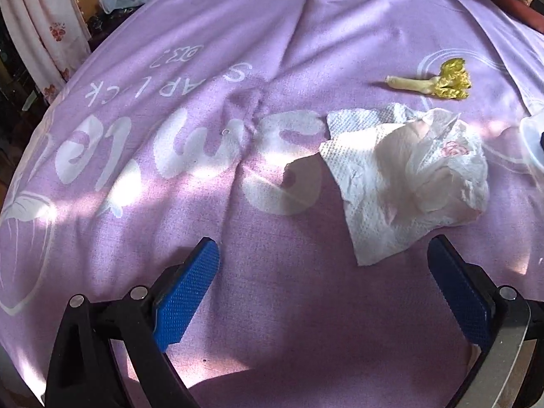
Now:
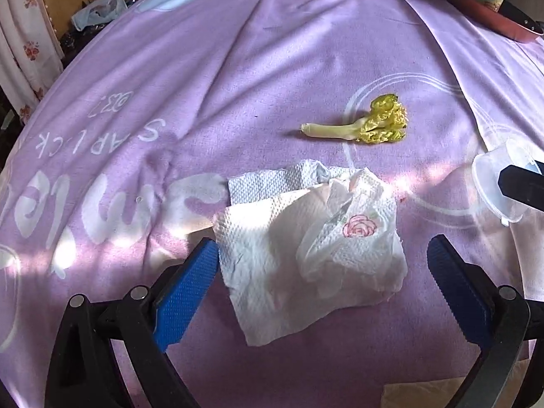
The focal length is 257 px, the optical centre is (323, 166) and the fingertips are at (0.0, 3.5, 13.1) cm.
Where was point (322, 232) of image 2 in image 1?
[431, 148]
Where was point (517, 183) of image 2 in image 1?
out of view
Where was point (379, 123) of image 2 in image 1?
[449, 83]
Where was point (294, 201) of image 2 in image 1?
[395, 130]
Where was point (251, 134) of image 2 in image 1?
[339, 82]
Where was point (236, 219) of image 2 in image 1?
[346, 143]
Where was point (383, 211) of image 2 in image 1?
[471, 140]
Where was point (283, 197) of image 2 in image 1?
[385, 127]
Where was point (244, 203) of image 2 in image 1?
[347, 132]
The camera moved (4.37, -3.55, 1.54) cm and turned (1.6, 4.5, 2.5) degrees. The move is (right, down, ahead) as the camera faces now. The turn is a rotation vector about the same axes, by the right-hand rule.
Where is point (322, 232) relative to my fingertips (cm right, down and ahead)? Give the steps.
Same point in image 1: (431, 148)
Lens distortion: too large to triangulate
Depth by eye ≈ 10.7 cm
Right of the camera = (x − centre x) × depth / focal length = (322 − 323) × 10.7 / 257 = 0.0 cm
Down from the camera = (y − centre y) × depth / focal length = (232 − 166) × 10.7 / 257 = 2.7 cm
Offset = (right, down, depth) − fingertips = (0.0, 2.7, 10.7) − (0.0, 3.5, 13.1) = (0.0, -0.8, -2.4) cm
Between the fingers? maybe
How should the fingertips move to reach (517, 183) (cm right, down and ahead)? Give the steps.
Same point in image 1: out of view, so can't triangulate
Depth by eye ≈ 11.3 cm
Right of the camera ≈ 10.8 cm
Down from the camera ≈ 1.0 cm
Offset = (right, down, depth) − fingertips = (10.8, 1.0, 11.3) − (0.0, 3.5, 13.1) = (10.8, -2.5, -1.8) cm
Between the fingers? no
